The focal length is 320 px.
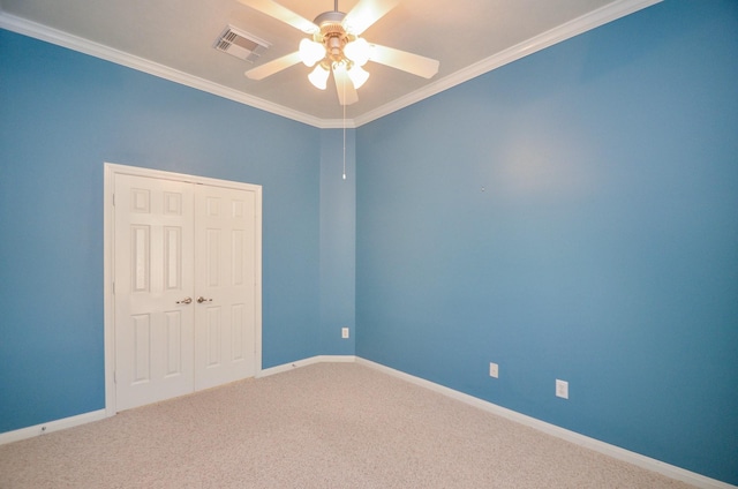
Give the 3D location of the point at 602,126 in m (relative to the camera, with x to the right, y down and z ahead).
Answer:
(1.66, -0.84, 2.30)

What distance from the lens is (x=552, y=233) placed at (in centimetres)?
255

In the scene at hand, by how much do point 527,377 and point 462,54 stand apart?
2.78m

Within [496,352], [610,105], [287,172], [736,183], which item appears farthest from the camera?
[287,172]

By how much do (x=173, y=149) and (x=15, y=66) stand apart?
110 cm

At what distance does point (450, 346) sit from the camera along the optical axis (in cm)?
321

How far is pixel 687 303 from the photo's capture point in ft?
6.52

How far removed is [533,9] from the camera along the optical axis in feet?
7.41

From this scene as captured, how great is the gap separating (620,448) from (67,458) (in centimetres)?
375

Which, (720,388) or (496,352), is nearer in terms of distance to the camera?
(720,388)

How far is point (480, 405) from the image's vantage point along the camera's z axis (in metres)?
2.94

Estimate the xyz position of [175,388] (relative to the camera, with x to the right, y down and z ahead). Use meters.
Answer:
(-1.84, 1.37, 3.08)

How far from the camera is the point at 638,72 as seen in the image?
85.0 inches

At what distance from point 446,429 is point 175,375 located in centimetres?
253

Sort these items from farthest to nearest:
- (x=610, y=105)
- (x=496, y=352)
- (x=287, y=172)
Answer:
(x=287, y=172) > (x=496, y=352) > (x=610, y=105)

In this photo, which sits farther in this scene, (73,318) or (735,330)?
(73,318)

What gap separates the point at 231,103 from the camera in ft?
11.4

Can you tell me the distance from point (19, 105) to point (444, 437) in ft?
13.3

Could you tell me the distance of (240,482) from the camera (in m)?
1.96

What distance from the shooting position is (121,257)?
2.81 meters

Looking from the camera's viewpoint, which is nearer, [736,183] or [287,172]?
[736,183]

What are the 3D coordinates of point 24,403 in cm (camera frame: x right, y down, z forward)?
(-256, 118, 240)

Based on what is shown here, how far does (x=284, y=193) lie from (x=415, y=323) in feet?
7.14
